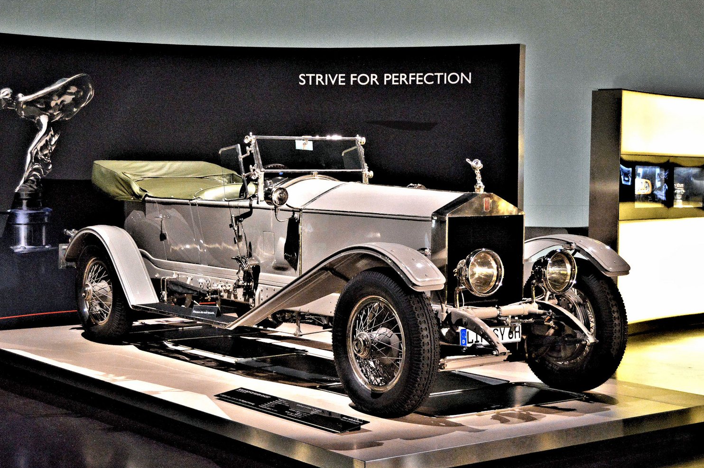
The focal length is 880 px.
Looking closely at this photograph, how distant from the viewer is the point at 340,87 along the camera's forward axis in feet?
25.1

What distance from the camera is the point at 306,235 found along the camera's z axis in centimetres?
517

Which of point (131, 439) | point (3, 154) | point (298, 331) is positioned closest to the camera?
point (131, 439)

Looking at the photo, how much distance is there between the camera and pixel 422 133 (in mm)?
7552

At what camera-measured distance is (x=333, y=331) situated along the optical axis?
171 inches

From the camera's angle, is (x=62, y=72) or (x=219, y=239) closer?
(x=219, y=239)

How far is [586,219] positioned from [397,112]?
80.1 inches

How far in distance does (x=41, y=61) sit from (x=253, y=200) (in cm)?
295

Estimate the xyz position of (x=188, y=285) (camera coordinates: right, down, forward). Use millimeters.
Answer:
(-1134, 359, 6081)

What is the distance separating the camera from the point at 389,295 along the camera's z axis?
4080mm

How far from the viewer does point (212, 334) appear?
675 cm

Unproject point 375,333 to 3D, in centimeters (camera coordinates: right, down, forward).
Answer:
(11, 47, 417)

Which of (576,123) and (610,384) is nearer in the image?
(610,384)

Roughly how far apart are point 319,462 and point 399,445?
35 centimetres

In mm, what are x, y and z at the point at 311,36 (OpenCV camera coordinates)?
(-392, -1934, 8570)

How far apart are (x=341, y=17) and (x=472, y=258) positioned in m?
4.77

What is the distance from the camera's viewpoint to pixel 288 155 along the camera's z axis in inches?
229

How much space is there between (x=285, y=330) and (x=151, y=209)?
4.66 feet

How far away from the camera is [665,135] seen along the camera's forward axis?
304 inches

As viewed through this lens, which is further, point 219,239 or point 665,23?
point 665,23

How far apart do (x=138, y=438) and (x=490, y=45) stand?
14.6 ft

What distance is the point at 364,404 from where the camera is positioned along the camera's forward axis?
4198 mm

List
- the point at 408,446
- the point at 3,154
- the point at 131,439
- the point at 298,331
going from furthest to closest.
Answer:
1. the point at 3,154
2. the point at 298,331
3. the point at 131,439
4. the point at 408,446
